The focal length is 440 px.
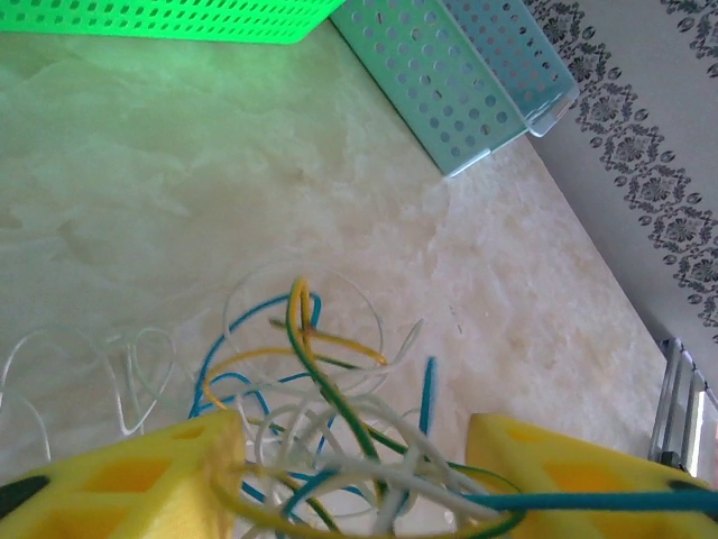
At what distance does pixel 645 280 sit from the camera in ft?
1.93

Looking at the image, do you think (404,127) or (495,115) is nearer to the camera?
(495,115)

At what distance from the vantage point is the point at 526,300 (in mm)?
387

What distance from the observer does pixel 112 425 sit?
16.5 centimetres

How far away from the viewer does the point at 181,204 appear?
0.718 ft

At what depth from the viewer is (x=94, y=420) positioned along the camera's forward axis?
0.16 metres

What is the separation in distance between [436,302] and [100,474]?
0.26 metres

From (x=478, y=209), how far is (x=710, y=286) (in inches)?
14.73

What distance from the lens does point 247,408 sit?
0.20 metres

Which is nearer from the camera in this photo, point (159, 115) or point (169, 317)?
point (169, 317)

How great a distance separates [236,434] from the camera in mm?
86

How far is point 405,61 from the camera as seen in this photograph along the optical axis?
34.7cm

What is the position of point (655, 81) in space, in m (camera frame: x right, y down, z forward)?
(0.357, -0.225, 0.512)

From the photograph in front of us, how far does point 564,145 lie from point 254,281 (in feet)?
1.74

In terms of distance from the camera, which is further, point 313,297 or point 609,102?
point 609,102

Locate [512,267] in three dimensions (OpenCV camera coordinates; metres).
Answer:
(0.144, -0.005, 0.395)

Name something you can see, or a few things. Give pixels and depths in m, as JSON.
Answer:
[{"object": "light-blue basket", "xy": [449, 67], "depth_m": 0.330}]

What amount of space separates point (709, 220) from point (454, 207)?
374 millimetres
